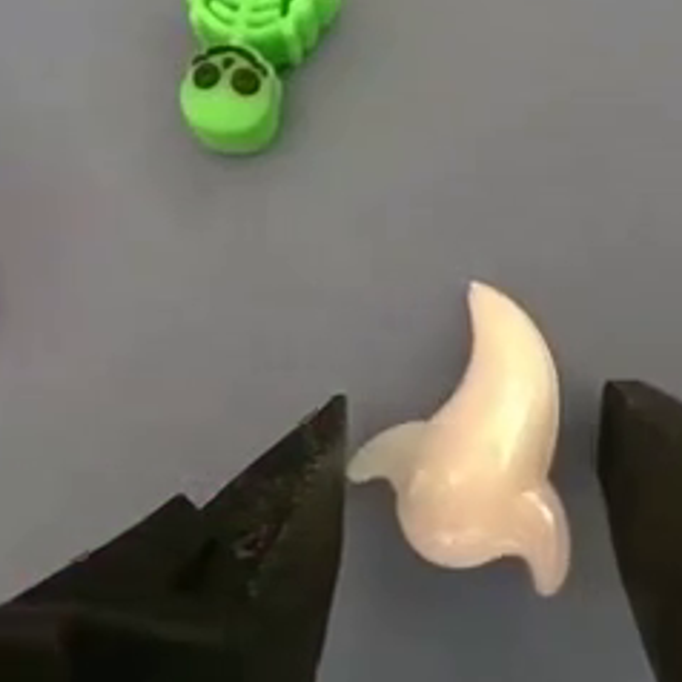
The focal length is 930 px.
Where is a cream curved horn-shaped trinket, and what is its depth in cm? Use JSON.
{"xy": [477, 442], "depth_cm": 10.0}
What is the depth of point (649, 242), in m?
0.113
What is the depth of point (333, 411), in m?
0.096
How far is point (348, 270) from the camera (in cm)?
11.5
